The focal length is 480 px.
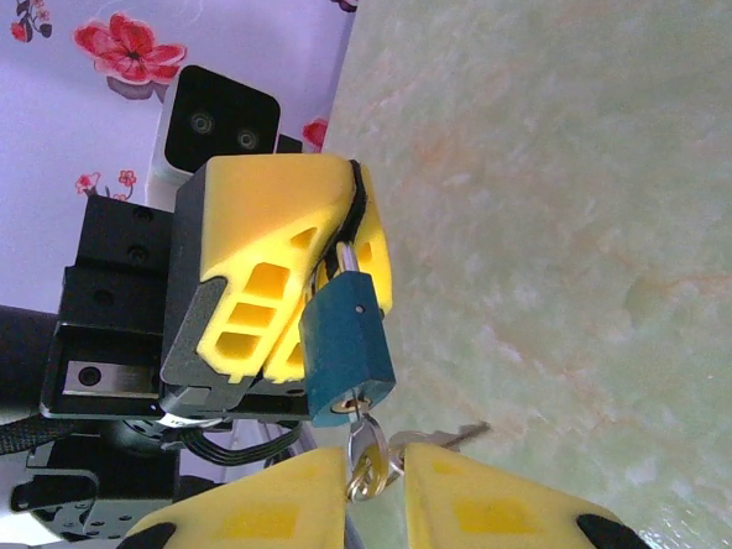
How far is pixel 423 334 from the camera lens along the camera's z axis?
323mm

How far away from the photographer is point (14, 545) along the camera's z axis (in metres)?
0.315

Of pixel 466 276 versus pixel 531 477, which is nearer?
pixel 531 477

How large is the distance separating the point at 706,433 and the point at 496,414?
0.104 m

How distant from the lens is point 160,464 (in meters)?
0.244

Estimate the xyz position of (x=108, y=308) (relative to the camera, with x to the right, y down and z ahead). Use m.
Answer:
(-0.076, 0.010, 0.141)

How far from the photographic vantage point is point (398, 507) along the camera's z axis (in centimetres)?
31.7

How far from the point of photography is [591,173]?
222 mm

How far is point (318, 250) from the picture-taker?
0.111 meters

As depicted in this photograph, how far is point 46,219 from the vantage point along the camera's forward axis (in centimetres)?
57.1

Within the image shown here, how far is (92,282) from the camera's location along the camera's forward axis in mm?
141

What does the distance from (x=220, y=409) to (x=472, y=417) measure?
0.544 ft

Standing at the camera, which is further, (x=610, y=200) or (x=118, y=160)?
(x=118, y=160)

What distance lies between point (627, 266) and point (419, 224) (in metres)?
0.171

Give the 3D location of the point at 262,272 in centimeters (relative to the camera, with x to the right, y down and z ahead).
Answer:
(-2.4, 0.0, 11.3)

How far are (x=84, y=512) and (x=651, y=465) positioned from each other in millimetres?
260

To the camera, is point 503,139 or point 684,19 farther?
point 503,139

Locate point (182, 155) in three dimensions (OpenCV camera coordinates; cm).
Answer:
(-6.5, -4.2, 17.1)

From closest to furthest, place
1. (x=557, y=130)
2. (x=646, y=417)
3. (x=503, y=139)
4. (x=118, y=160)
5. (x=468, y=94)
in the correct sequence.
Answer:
1. (x=646, y=417)
2. (x=557, y=130)
3. (x=503, y=139)
4. (x=468, y=94)
5. (x=118, y=160)

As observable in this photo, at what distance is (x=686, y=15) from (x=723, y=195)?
7.9 centimetres

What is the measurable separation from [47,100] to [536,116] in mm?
539

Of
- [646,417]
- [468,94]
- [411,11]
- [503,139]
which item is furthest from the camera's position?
[411,11]

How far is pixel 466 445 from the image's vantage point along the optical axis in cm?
26.8
